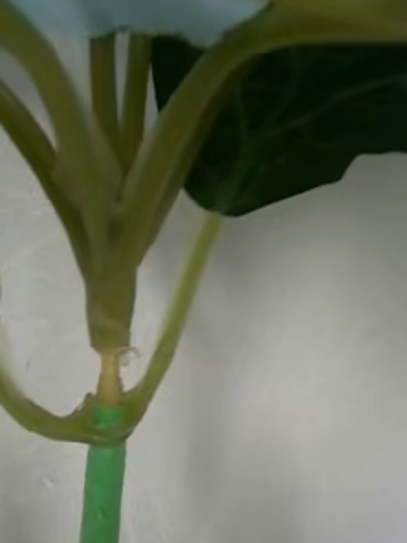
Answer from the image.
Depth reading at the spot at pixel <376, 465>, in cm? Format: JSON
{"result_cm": 11.1}

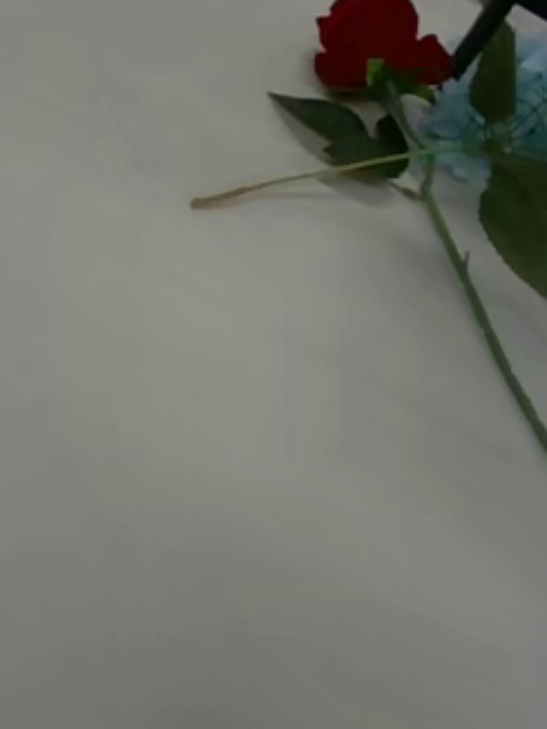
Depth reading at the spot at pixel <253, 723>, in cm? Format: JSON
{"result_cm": 37.6}

